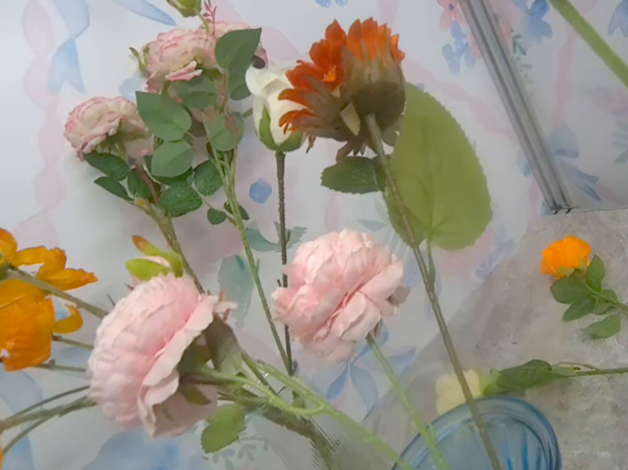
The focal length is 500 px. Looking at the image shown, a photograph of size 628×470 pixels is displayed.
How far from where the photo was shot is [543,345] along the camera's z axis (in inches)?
23.31

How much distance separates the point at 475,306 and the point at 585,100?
1.243ft

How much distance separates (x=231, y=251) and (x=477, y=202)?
18.14 inches

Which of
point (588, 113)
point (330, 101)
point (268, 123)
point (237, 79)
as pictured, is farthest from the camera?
point (588, 113)

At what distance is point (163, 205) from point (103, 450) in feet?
0.956

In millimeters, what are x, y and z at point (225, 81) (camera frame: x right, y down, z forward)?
(-79, -140, 540)

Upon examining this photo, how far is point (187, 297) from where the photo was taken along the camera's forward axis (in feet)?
0.906

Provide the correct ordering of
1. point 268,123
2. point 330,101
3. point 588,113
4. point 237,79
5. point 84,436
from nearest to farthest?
1. point 330,101
2. point 268,123
3. point 237,79
4. point 84,436
5. point 588,113

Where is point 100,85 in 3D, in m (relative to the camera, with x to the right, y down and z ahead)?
(-0.226, -0.155, 0.648)

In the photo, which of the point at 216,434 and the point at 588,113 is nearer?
the point at 216,434

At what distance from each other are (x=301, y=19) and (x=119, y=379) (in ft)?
1.977

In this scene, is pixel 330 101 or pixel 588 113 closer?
pixel 330 101

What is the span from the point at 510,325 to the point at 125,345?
1.839ft

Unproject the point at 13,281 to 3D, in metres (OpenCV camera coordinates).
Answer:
(-0.232, 0.038, 0.472)

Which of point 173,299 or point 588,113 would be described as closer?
point 173,299

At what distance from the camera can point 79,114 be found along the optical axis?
580mm

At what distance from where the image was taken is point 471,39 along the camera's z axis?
859 millimetres

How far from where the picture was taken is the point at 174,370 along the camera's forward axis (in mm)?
256

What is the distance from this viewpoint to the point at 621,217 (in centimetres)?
70.5

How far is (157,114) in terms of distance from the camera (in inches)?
20.82

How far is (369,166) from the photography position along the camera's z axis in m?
0.329

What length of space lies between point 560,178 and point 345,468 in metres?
0.676

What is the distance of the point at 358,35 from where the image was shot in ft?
1.003
